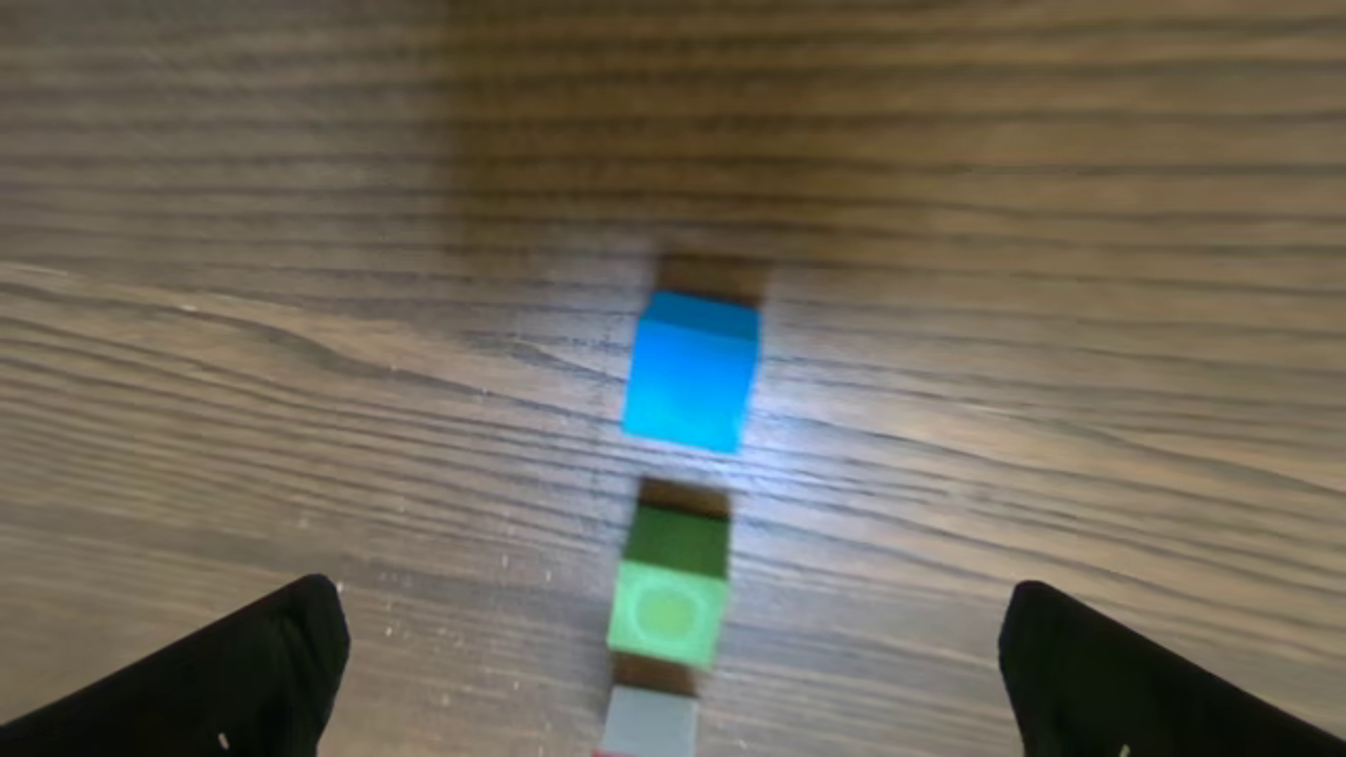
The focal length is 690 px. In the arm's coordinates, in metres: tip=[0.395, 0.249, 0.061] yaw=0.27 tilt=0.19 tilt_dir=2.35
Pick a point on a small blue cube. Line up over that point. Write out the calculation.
Small blue cube: pixel (695, 356)
Going straight down, the gripper lands at: (697, 451)
Error right in the picture ≈ -0.002 m
Error up in the picture ≈ 0.020 m
Picture right, in the arm's axes = (cos(yaw), sin(yaw)) = (cos(0.27), sin(0.27)) = (0.964, 0.267)
Picture up, in the arm's axes = (-sin(yaw), cos(yaw)) = (-0.267, 0.964)
Move = error right * picture right + error up * picture up = -0.002 * (0.964, 0.267) + 0.020 * (-0.267, 0.964) = (-0.007, 0.019) m
Target = tip + move = (0.395, 0.249) + (-0.007, 0.019) = (0.388, 0.268) m
Distance to move = sqrt((-0.007)^2 + 0.019^2) = 0.02025 m
Already lined up (within 0.02 m)? 0.02025 >= 0.02, so no
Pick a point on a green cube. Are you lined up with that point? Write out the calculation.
Green cube: pixel (669, 600)
Going straight down, the gripper lands at: (697, 451)
Error right in the picture ≈ -0.006 m
Error up in the picture ≈ -0.039 m
Picture right, in the arm's axes = (cos(yaw), sin(yaw)) = (cos(0.27), sin(0.27)) = (0.964, 0.267)
Picture up, in the arm's axes = (-sin(yaw), cos(yaw)) = (-0.267, 0.964)
Move = error right * picture right + error up * picture up = -0.006 * (0.964, 0.267) + (-0.039) * (-0.267, 0.964) = (0.005, -0.039) m
Target = tip + move = (0.395, 0.249) + (0.005, -0.039) = (0.400, 0.210) m
Distance to move = sqrt(0.005^2 + (-0.039)^2) = 0.039 m
Lined up (within 0.02 m)? 0.039 >= 0.02, so no
